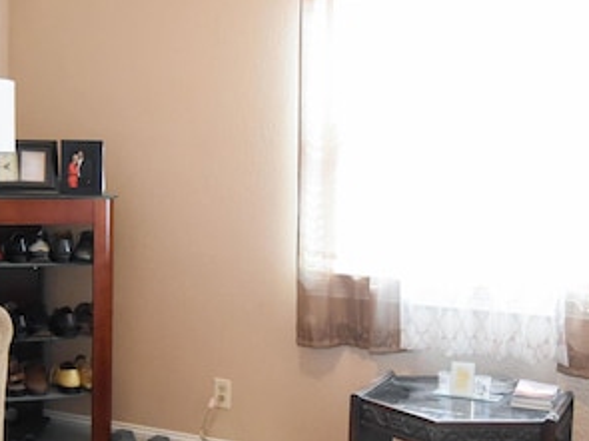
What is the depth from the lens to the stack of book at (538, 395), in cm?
322.9
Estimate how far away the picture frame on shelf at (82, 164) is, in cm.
398.8
